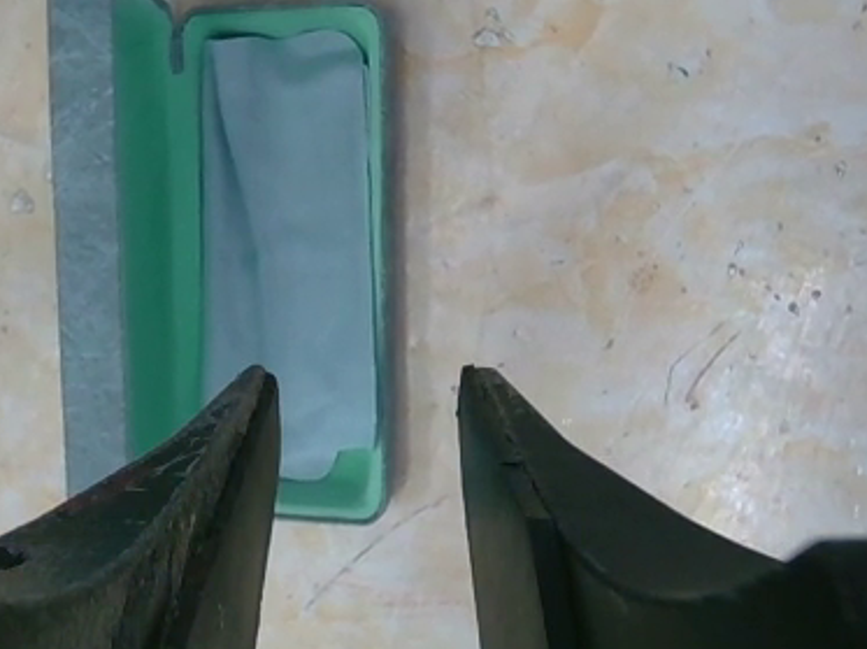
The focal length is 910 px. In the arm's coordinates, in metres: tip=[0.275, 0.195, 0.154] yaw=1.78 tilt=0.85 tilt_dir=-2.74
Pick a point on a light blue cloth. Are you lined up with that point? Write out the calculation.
Light blue cloth: pixel (289, 250)
Where the gripper would land, going straight down: (471, 304)
Error right in the image ≈ -0.058 m
Error up in the image ≈ 0.017 m
Image right, in the arm's axes = (cos(yaw), sin(yaw)) = (cos(1.78), sin(1.78)) = (-0.208, 0.978)
Image up, in the arm's axes = (-sin(yaw), cos(yaw)) = (-0.978, -0.208)
Move = error right · image right + error up · image up = -0.058 · (-0.208, 0.978) + 0.017 · (-0.978, -0.208) = (-0.005, -0.060) m
New position = tip + move = (0.275, 0.195) + (-0.005, -0.060) = (0.270, 0.135) m
Length of the move = √((-0.005)² + (-0.060)²) = 0.060 m
Lined up (within 0.02 m)? 0.060 ≥ 0.02, so no
